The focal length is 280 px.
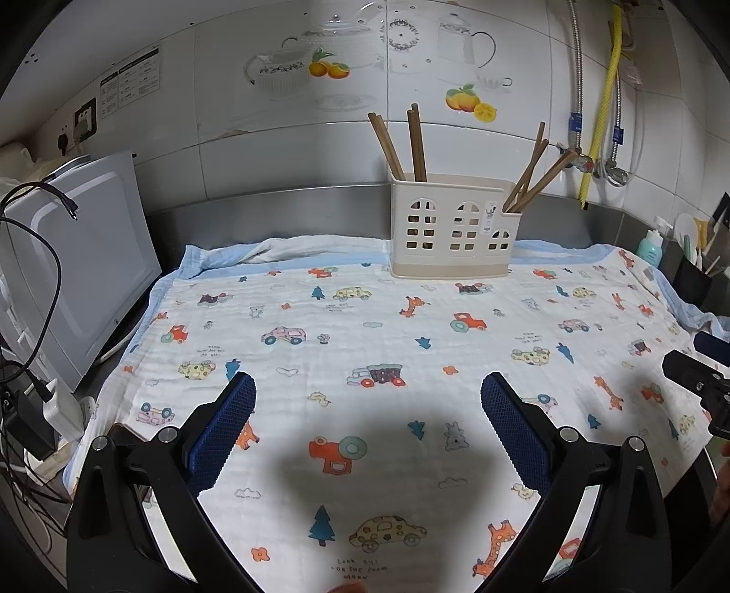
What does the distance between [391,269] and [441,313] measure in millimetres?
117

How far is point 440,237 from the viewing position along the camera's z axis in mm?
370

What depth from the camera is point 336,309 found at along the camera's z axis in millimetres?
347

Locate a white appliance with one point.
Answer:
(81, 273)

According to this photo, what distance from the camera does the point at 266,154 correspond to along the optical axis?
409 mm

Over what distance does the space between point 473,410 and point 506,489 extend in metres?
0.081

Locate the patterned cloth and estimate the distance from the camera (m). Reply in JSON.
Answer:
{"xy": [365, 328], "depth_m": 0.319}

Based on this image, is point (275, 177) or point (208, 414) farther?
point (275, 177)

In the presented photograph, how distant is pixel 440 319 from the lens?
329 millimetres

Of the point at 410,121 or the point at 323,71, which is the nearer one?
the point at 410,121

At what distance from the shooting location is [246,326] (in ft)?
1.045

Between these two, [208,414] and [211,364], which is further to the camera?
[211,364]

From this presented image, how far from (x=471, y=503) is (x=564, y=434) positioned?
145mm

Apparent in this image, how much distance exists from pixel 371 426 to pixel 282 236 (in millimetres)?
360

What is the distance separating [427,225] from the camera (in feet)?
1.185

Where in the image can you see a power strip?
(47, 465)

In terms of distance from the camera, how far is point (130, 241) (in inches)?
12.68

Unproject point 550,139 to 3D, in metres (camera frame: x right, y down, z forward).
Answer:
(0.366, -0.314, 0.414)

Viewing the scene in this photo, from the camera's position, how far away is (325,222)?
1.509 ft

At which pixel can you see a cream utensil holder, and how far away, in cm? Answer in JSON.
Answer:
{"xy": [451, 228], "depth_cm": 36.2}

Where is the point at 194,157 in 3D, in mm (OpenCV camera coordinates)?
(-310, -246, 386)
